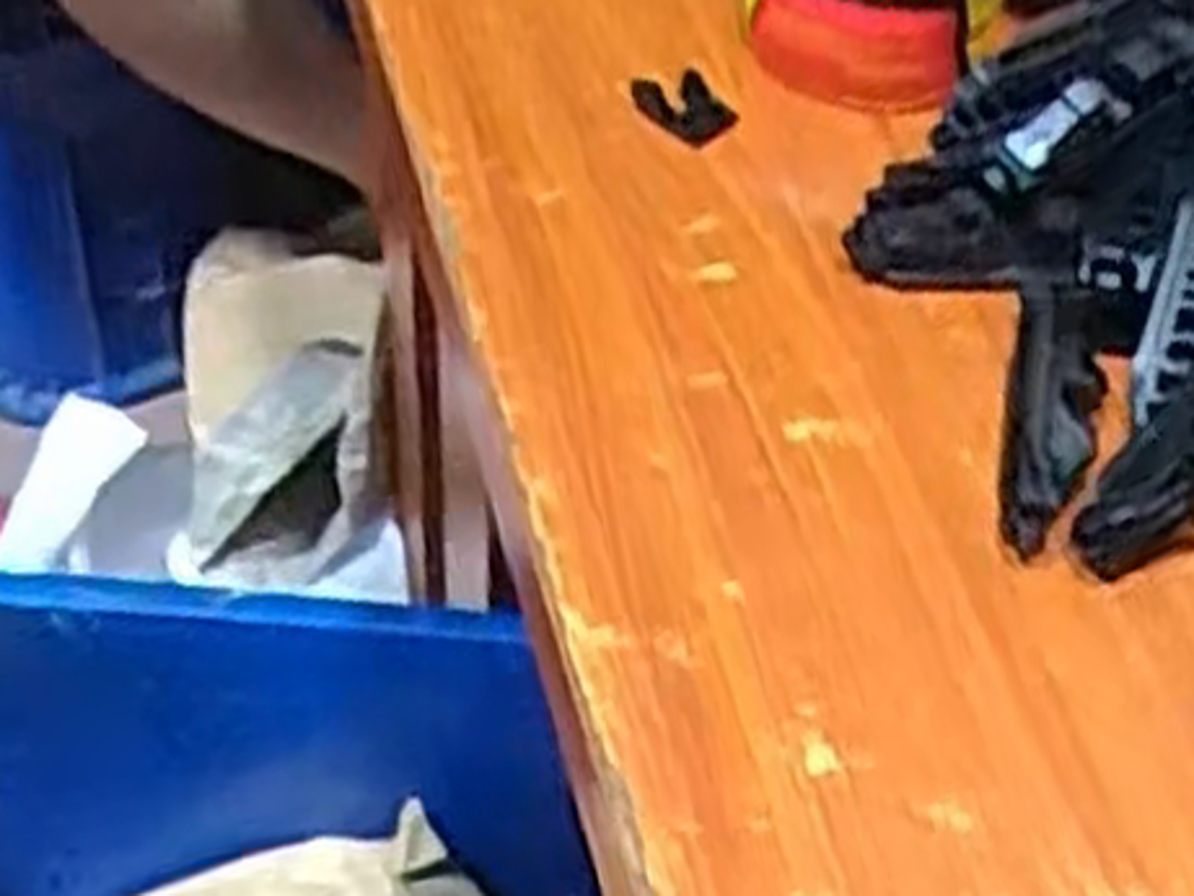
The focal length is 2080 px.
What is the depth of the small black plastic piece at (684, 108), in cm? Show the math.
Opposite edges: (638, 77), (705, 148)
True size ≈ 2.5 cm
Size in the image = √((705 − 638)² + (148 − 77)²) = 98 px
Distance from the camera = focal length × true size / size in the image = 2080 × 2.5 / 98 = 53.1 cm
